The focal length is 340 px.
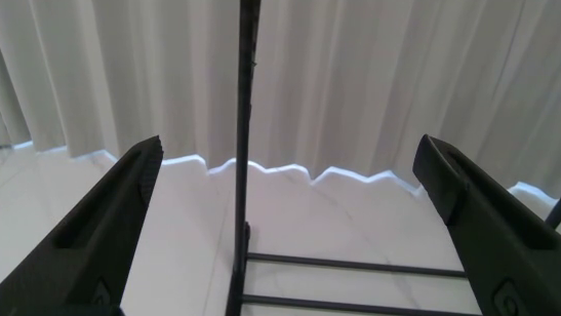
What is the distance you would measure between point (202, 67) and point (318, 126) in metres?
0.48

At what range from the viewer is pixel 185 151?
135.9 centimetres

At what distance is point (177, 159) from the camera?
4.389ft

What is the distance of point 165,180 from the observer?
122.1 centimetres

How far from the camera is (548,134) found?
1.34m

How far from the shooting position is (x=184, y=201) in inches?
44.99

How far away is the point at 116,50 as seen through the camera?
113.7 centimetres

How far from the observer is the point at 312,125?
4.216 feet

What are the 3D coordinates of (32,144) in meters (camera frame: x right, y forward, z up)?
(-1.014, 1.294, 0.057)

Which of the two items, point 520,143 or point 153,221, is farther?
point 520,143

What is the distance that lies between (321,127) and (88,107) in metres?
0.90

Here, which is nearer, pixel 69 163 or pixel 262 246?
pixel 262 246

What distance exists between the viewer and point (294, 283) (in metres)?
0.92

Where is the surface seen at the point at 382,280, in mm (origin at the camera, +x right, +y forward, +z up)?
(287, 959, -348)

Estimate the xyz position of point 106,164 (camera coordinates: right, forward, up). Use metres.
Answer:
(-0.673, 1.245, -0.026)

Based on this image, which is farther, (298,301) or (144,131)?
(144,131)

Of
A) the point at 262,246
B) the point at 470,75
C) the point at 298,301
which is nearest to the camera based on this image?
the point at 298,301

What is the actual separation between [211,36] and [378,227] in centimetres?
86.1

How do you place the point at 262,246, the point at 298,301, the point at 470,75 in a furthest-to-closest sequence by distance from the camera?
the point at 470,75, the point at 262,246, the point at 298,301

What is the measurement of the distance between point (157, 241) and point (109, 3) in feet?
2.59

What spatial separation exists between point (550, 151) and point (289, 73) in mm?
1101

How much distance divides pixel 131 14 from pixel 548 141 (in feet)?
5.36

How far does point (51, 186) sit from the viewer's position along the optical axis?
1117 mm
